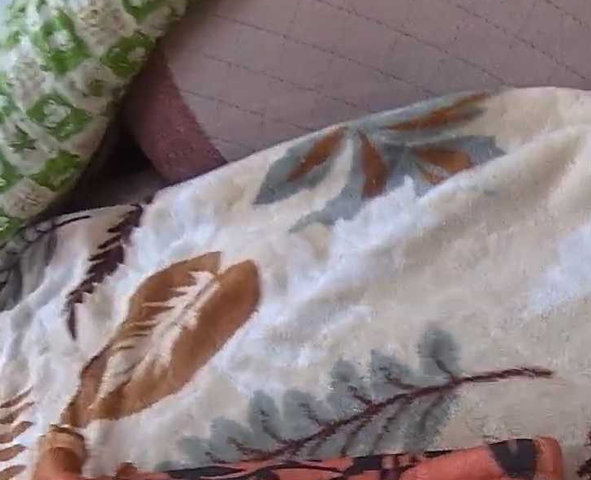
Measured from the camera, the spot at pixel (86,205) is 441 mm away.
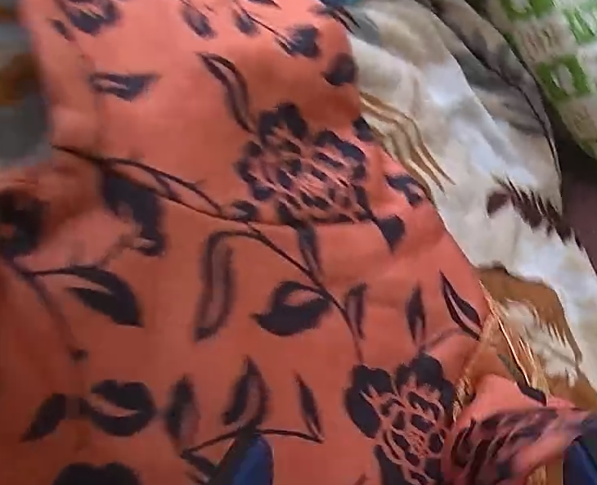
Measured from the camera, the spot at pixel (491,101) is 411 mm away.
